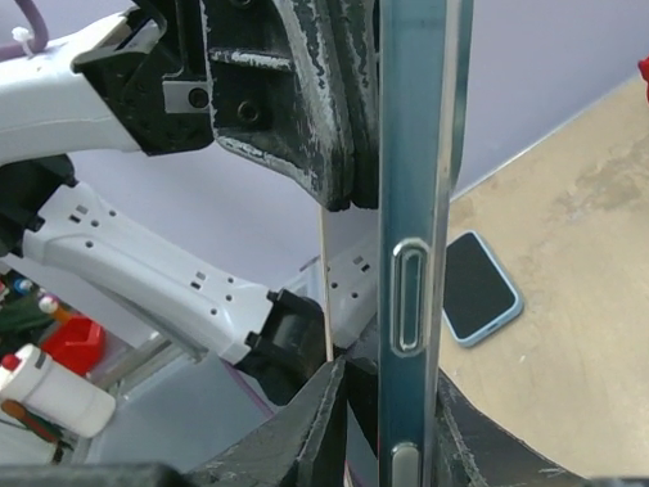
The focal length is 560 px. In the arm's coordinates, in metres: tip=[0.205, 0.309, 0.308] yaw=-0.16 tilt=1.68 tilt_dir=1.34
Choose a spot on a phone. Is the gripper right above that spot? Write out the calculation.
Phone: pixel (481, 301)
Where the gripper would land: below the picture
Error right in the picture ≈ -0.055 m
Error up in the picture ≈ 0.342 m
Picture right, in the arm's axes = (cos(yaw), sin(yaw)) = (cos(-0.16), sin(-0.16)) = (0.987, -0.159)
Picture up, in the arm's axes = (-sin(yaw), cos(yaw)) = (0.159, 0.987)
Move = error right × picture right + error up × picture up = -0.055 × (0.987, -0.159) + 0.342 × (0.159, 0.987) = (0.000, 0.346) m
Target = tip + move = (0.205, 0.309) + (0.000, 0.346) = (0.205, 0.655) m
Distance to move = √(0.000² + 0.346²) = 0.346 m
Lined up (within 0.02 m)? 0.346 ≥ 0.02, so no
